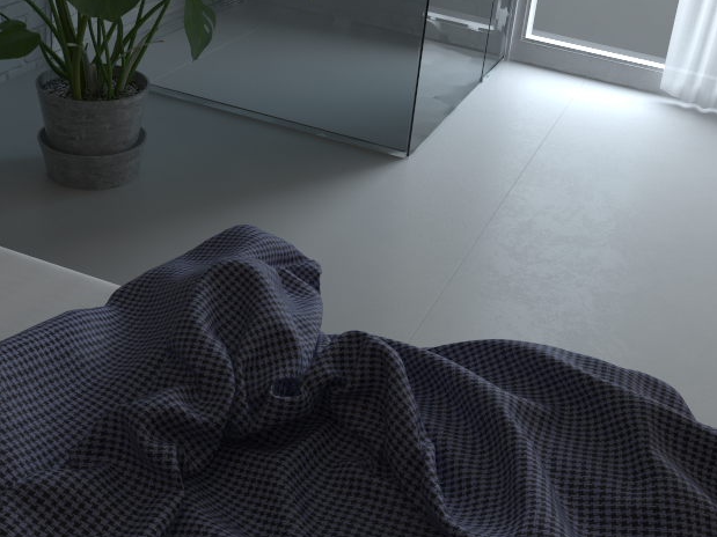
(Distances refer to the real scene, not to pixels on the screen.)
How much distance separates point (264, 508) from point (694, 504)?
18.8 inches

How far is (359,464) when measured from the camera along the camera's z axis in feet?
4.14

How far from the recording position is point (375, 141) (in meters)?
3.33

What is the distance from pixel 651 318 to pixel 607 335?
161mm

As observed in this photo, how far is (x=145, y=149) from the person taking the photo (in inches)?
125

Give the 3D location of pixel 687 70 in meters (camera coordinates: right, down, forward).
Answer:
(1.31, -0.78, 3.94)

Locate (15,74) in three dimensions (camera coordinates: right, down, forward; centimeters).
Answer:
(-119, -67, 358)

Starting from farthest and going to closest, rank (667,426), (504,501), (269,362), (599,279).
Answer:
(599,279) → (269,362) → (667,426) → (504,501)

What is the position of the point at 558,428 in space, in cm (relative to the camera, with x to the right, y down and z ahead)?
(24, 19, 127)

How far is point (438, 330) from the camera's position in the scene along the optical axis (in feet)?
8.18

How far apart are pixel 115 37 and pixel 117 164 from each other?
846mm

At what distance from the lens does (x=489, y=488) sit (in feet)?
3.87

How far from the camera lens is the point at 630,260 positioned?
2.87 metres

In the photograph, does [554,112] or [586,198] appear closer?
[586,198]

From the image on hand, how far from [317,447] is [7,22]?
1.95 m

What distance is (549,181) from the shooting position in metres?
3.27

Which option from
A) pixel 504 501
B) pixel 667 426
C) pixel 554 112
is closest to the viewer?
pixel 504 501

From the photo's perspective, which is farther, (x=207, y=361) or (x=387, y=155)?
(x=387, y=155)

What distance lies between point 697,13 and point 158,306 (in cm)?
299

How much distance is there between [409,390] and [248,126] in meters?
2.28

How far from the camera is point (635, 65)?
408 cm

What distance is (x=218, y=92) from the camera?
137 inches

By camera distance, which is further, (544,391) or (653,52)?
(653,52)
